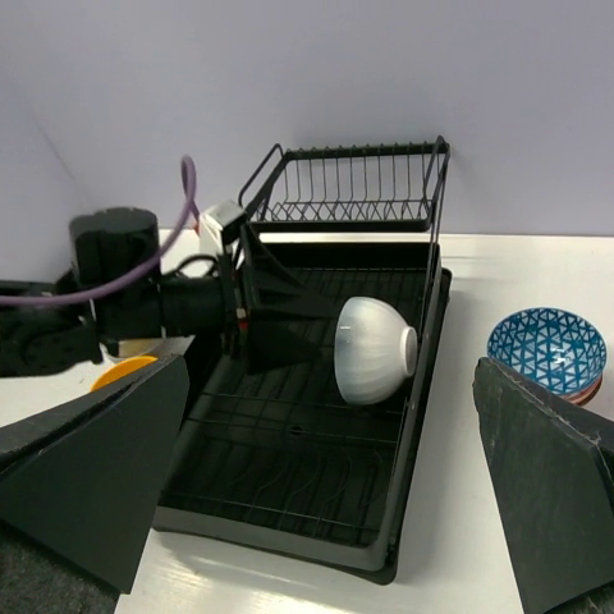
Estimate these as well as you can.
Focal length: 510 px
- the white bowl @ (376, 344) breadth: 9cm
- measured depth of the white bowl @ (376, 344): 51cm
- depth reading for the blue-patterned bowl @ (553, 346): 57cm
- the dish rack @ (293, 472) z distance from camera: 56cm
